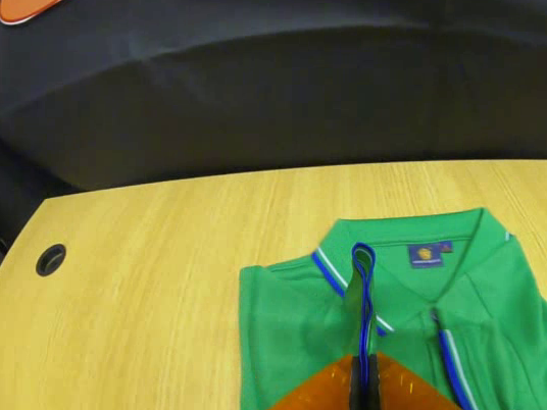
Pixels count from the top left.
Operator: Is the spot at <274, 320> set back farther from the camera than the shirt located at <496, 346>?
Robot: Yep.
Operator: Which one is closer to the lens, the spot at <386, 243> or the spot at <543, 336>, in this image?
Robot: spot at <543, 336>
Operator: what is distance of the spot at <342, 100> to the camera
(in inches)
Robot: 12.4
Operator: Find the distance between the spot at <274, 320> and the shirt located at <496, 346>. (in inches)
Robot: 6.4
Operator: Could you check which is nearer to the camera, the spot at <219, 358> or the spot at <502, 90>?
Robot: spot at <219, 358>
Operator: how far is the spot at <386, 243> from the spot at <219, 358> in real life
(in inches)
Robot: 6.8
